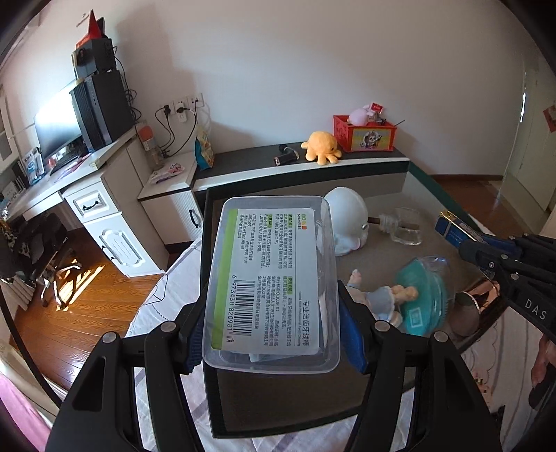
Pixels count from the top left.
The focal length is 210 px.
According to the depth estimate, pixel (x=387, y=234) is 225 mm from the camera.
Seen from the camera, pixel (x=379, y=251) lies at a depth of 210 mm.
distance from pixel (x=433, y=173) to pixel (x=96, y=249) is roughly 2897 mm
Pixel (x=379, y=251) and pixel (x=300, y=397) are 164 mm apart.
